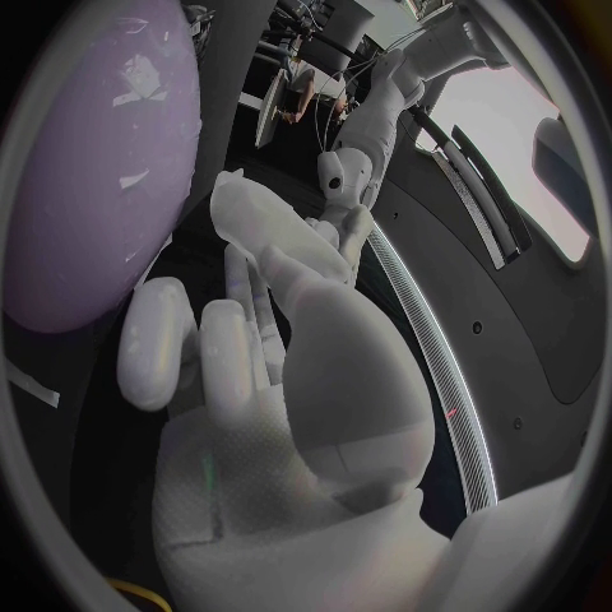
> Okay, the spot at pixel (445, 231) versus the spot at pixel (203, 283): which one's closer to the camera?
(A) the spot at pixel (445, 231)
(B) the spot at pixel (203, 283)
B
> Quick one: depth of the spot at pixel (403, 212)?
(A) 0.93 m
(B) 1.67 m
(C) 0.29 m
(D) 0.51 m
B
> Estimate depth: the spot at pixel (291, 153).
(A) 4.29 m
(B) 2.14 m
B
